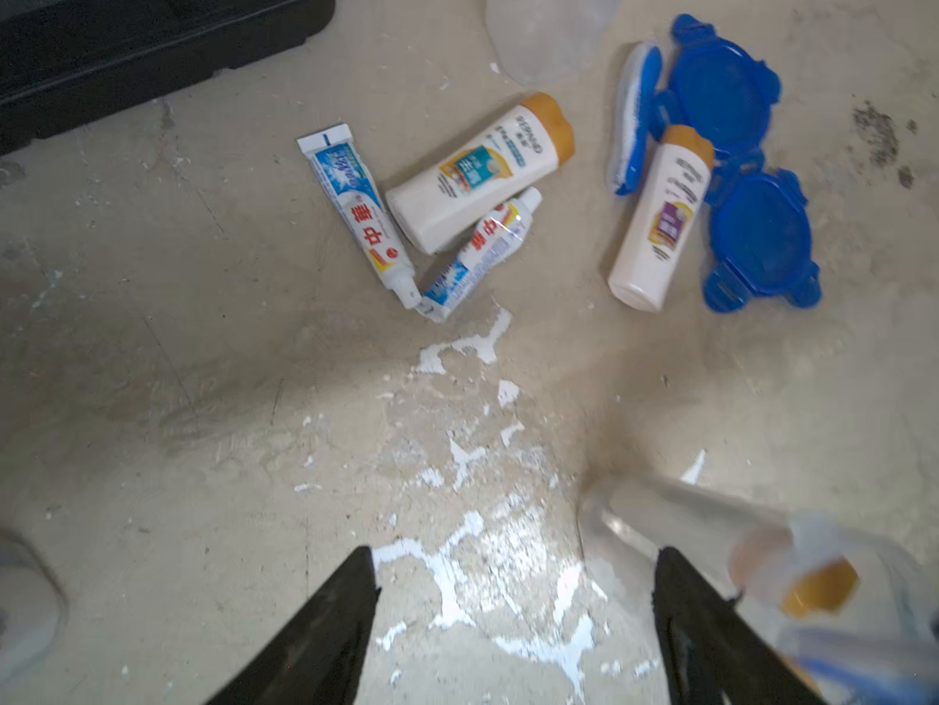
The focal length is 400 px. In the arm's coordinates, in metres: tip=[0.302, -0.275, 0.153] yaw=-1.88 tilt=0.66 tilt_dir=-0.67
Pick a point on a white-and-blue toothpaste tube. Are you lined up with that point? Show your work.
White-and-blue toothpaste tube: pixel (328, 148)
Where the gripper would land, going straight down: (453, 477)
Offset right in the image ≈ -0.073 m
Offset up in the image ≈ 0.172 m
Image right, in the arm's axes = (cos(yaw), sin(yaw)) = (cos(-1.88), sin(-1.88)) = (-0.304, -0.953)
Image up, in the arm's axes = (-sin(yaw), cos(yaw)) = (0.953, -0.304)
Move = offset right × image right + offset up × image up = -0.073 × (-0.304, -0.953) + 0.172 × (0.953, -0.304) = (0.186, 0.017) m
Target = tip + move = (0.302, -0.275) + (0.186, 0.017) = (0.488, -0.258) m
Length of the move = √(0.186² + 0.017²) = 0.187 m
Lined up (within 0.02 m)? 0.187 ≥ 0.02, so no
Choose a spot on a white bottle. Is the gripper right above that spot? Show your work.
White bottle: pixel (677, 182)
Where the gripper would land, going straight down: (453, 477)
Offset right in the image ≈ 0.138 m
Offset up in the image ≈ 0.170 m
Image right, in the arm's axes = (cos(yaw), sin(yaw)) = (cos(-1.88), sin(-1.88)) = (-0.304, -0.953)
Image up, in the arm's axes = (-sin(yaw), cos(yaw)) = (0.953, -0.304)
Move = offset right × image right + offset up × image up = 0.138 × (-0.304, -0.953) + 0.170 × (0.953, -0.304) = (0.120, -0.183) m
Target = tip + move = (0.302, -0.275) + (0.120, -0.183) = (0.422, -0.458) m
Length of the move = √(0.120² + (-0.183)²) = 0.219 m
Lined up (within 0.02 m)? 0.219 ≥ 0.02, so no
